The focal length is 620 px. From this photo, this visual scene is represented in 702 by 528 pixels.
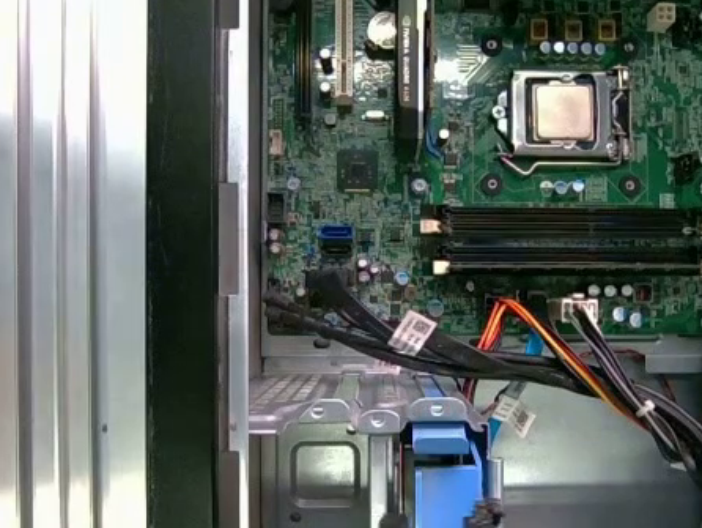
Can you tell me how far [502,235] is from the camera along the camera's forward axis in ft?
1.049

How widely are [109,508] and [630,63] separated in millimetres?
375

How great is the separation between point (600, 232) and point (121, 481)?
29.3cm

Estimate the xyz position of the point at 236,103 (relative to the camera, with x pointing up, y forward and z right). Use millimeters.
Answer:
(46, 184, -32)

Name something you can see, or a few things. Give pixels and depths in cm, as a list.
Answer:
- drive cage [309,467]: 33.9 cm
- disk [439,484]: 18.6 cm

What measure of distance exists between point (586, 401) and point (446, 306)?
0.329 ft

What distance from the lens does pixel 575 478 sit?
337 millimetres

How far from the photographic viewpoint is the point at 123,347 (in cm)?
35.1

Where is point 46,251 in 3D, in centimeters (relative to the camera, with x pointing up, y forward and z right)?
(0.6, 35.6, -16.7)

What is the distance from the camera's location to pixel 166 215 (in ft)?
0.576

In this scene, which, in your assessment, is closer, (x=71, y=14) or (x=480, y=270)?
(x=480, y=270)

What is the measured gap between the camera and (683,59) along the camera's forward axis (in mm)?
331

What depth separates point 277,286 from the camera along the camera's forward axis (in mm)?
323

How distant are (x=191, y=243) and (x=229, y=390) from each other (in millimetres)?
42

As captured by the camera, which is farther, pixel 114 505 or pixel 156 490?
pixel 114 505

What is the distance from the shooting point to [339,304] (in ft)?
0.910

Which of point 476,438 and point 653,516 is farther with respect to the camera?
point 653,516

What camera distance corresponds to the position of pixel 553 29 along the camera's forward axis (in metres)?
0.334
